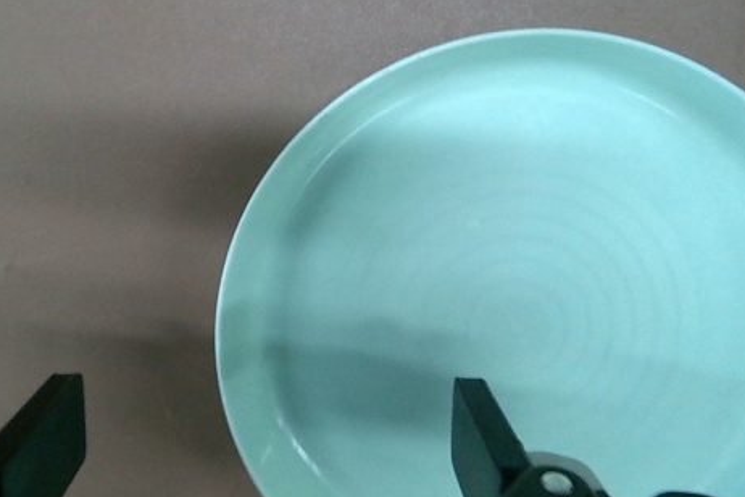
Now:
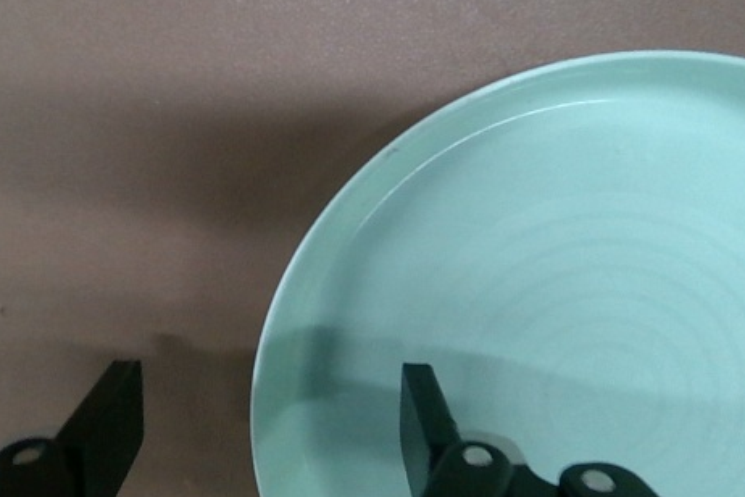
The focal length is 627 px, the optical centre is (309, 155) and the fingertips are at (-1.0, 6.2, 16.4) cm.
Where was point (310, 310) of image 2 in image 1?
[256, 282]
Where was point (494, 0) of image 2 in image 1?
out of view
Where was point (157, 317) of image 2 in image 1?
[140, 304]
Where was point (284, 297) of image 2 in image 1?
[230, 274]
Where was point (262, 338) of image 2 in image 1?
[217, 304]
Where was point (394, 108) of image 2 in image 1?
[330, 85]
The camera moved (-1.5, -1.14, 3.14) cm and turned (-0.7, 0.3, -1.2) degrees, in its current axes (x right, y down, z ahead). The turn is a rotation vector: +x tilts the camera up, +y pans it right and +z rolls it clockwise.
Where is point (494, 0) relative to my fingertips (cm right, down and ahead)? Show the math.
In image 1: out of view, so can't triangulate
Estimated depth ≈ 15.4 cm
Right of the camera = (x − centre x) × depth ÷ focal length = (494 − 309) × 15.4 ÷ 627 = 4.5 cm
Down from the camera = (y − centre y) × depth ÷ focal length = (0 − 155) × 15.4 ÷ 627 = -3.8 cm
From the fingertips = (right, down, depth) − fingertips = (4.5, -3.8, 15.4) − (-1.0, 6.2, 16.4) = (5.5, -10.0, -1.0) cm
Between the fingers? no
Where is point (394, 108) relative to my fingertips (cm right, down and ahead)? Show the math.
In image 1: (330, 85)
Lens distortion: small
Without the rotation = (330, 85) rotated by (0.7, -0.3, 1.2) degrees = (328, 78)
Disparity in x = 328 − 394 = -66 px
Pixels from centre = 328 − 309 = 19 px
Depth = (focal length × move right − pixels from centre × move ahead) ÷ disparity = (627 × (-1.5) − 19 × 3.14) ÷ (-66) = (-940.5 − 59.66) ÷ (-66) = -1000.16 ÷ (-66) = 15.2 cm
Right of the camera = (x − centre x) × depth ÷ focal length = (394 − 309) × 15.2 ÷ 627 = 2.1 cm
Down from the camera = (y − centre y) × depth ÷ focal length = (108 − 155) × 15.2 ÷ 627 = -1.1 cm
From the fingertips = (right, down, depth) − fingertips = (2.1, -1.1, 15.2) − (-1.0, 6.2, 16.4) = (3.1, -7.3, -1.2) cm
Between the fingers? no
